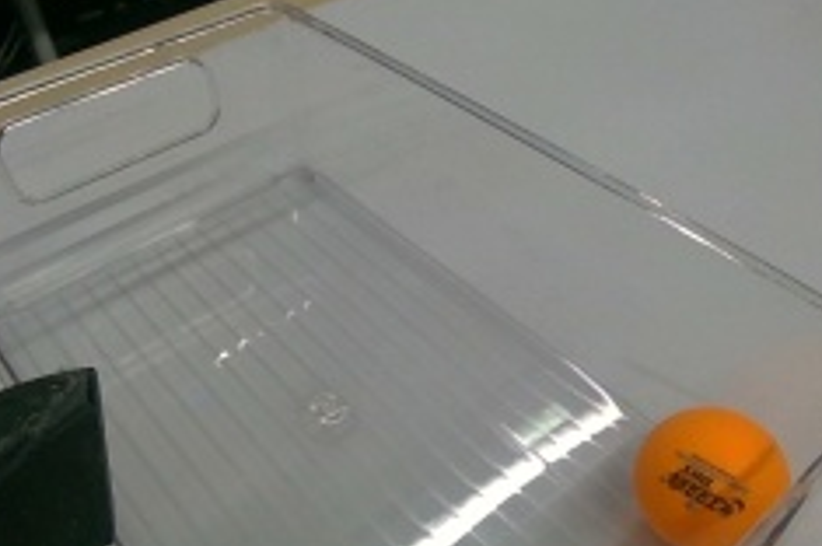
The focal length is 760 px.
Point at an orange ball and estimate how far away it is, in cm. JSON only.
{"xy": [708, 467], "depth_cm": 19.0}
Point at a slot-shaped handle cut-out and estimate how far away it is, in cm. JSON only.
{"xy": [82, 141], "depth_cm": 37.7}
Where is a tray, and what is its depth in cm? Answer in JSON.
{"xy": [393, 320], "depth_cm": 28.8}
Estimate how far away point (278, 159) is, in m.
0.363
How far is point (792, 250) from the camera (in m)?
0.312
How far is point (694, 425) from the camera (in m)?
0.201
